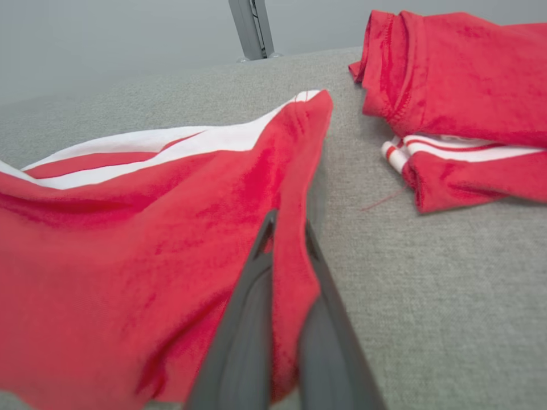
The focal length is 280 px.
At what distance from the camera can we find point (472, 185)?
12.7cm

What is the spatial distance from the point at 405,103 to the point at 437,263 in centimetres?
8.8

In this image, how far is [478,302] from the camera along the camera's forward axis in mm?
108

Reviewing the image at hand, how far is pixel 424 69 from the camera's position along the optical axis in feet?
0.52

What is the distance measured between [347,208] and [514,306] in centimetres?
8.1

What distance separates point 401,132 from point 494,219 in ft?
0.21

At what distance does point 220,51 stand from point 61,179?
19.29 inches

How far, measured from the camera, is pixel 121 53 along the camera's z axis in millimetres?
606

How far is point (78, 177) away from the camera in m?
0.18

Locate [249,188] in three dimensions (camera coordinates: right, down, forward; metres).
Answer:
(-0.012, -0.008, 0.140)

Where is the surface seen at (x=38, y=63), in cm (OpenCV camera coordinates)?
(-55.4, -33.4, 65.5)

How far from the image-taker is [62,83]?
0.69m

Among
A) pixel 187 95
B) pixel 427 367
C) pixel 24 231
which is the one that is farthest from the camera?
pixel 187 95

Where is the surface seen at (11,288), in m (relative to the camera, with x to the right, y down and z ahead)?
(-0.128, 0.041, 0.137)

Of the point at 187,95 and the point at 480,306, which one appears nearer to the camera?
the point at 480,306

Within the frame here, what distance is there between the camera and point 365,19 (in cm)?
48.4

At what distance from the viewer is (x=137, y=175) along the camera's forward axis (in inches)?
6.56

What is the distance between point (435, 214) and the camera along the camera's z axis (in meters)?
0.13

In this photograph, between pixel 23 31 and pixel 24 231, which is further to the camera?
pixel 23 31

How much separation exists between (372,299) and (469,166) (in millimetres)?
82

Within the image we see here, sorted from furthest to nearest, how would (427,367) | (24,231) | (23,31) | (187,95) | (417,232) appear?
(23,31)
(187,95)
(24,231)
(417,232)
(427,367)

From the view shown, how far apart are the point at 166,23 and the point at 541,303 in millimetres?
671
